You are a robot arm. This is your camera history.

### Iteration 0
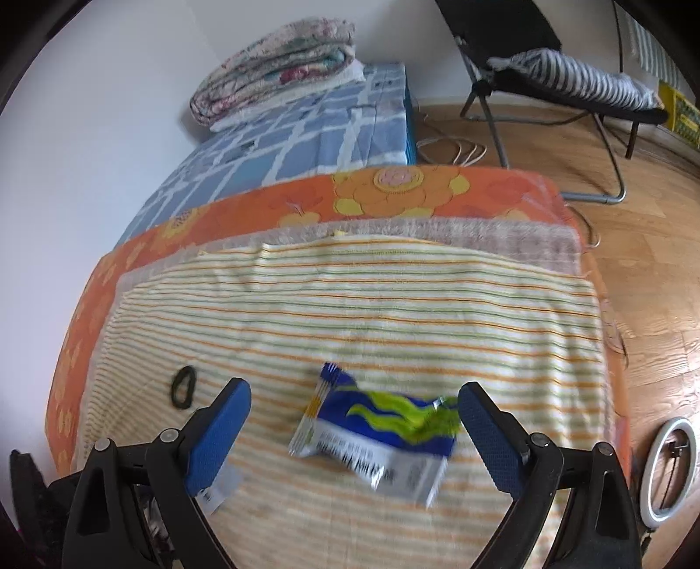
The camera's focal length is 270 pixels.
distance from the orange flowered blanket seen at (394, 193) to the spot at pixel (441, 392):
22.7 centimetres
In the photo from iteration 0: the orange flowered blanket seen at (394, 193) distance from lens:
28.9 centimetres

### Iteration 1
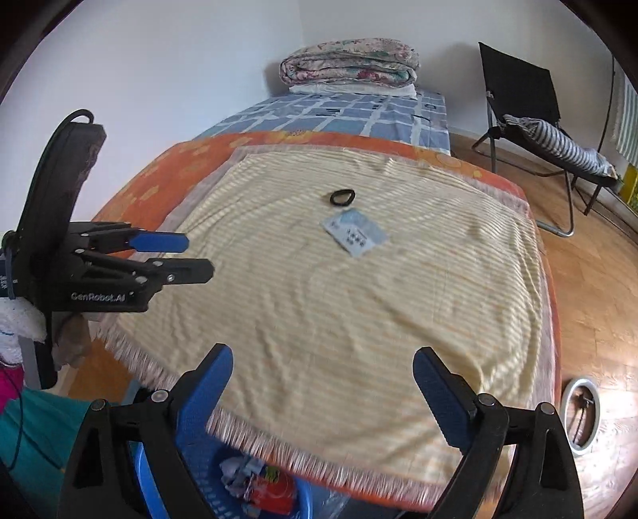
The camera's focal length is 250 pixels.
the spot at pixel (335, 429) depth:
18.8 centimetres
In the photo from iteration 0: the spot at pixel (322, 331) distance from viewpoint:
19.9 centimetres

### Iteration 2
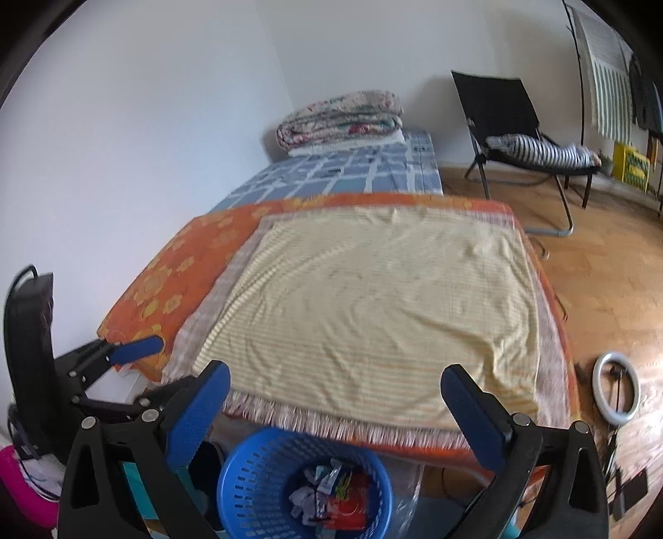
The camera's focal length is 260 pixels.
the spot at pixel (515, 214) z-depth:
105.2 centimetres
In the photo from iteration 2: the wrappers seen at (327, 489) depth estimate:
38.4 centimetres
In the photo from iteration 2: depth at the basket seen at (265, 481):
36.6 centimetres
